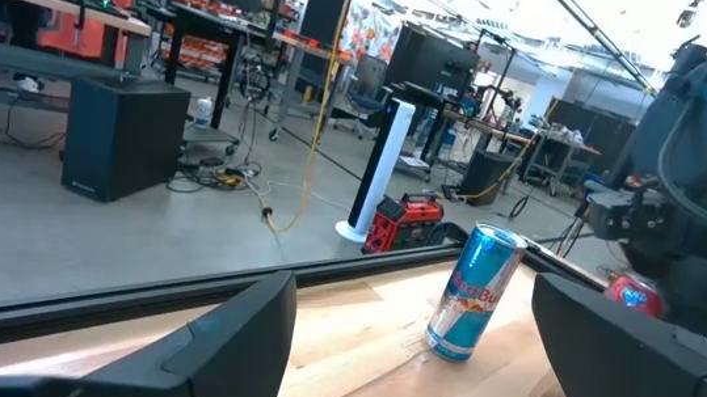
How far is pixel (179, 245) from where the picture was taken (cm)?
197.2 cm.
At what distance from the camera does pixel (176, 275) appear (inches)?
69.3 in.
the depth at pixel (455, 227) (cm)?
70.6 cm.
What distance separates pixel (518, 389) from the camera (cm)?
39.8 cm.
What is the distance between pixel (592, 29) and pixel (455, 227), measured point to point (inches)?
190.1 in.
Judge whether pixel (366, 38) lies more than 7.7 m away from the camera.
No.
